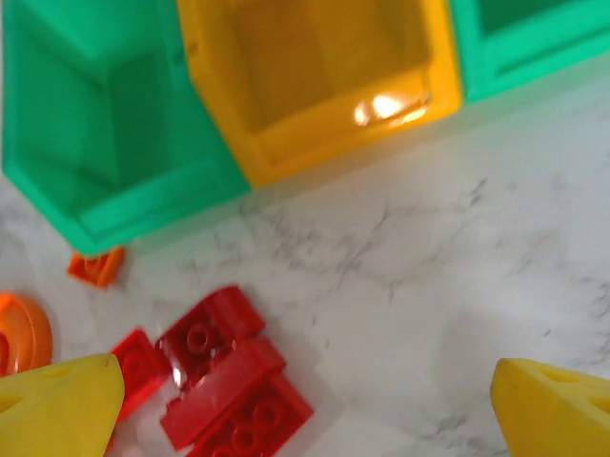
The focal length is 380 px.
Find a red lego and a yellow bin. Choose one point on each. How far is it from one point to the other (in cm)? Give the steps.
Red lego: pixel (202, 338), depth ≈ 21.2 cm
Yellow bin: pixel (303, 81), depth ≈ 25.2 cm
Gap across the image ≈ 17.2 cm
Depth gap = 25.2 − 21.2 = 4.0 cm
Straight-line distance = √(gap across the image² + depth gap²) = √(17.2² + 4.0²) = 17.7 cm
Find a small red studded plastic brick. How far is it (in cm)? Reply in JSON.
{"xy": [145, 367], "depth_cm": 21.0}
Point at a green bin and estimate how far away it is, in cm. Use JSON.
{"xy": [115, 149], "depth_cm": 28.5}
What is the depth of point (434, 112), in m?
0.19
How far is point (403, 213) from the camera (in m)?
0.21
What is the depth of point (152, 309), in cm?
24.6
